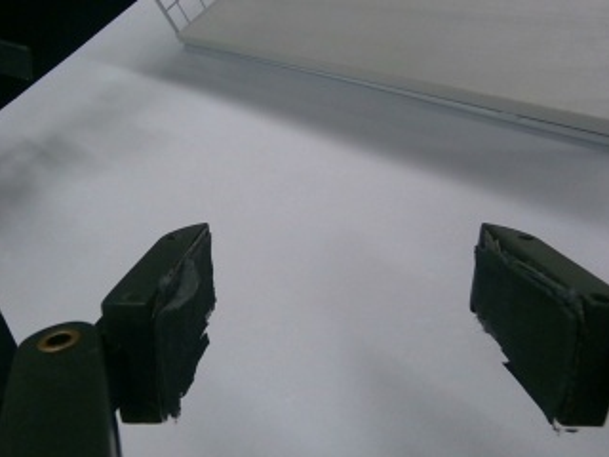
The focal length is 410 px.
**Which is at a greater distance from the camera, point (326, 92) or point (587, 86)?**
Point (326, 92) is the farther one.

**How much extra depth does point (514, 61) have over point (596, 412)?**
Roughly 0.152 meters.

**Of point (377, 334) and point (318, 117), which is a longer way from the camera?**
Point (318, 117) is farther.

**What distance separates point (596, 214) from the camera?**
The depth is 0.175 meters.

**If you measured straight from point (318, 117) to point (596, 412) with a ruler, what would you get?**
Roughly 0.239 meters.

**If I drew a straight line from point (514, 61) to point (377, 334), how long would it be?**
Roughly 0.165 meters.

